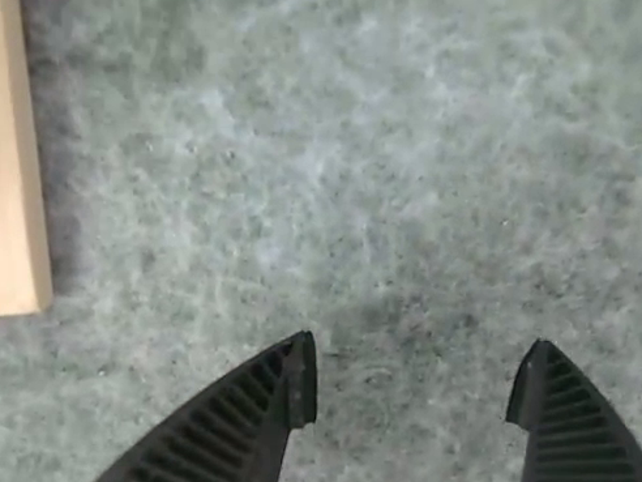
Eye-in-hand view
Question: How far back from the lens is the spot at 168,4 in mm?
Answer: 116 millimeters.

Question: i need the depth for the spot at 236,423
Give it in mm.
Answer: 97 millimeters.

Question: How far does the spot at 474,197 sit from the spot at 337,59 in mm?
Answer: 41 millimeters.

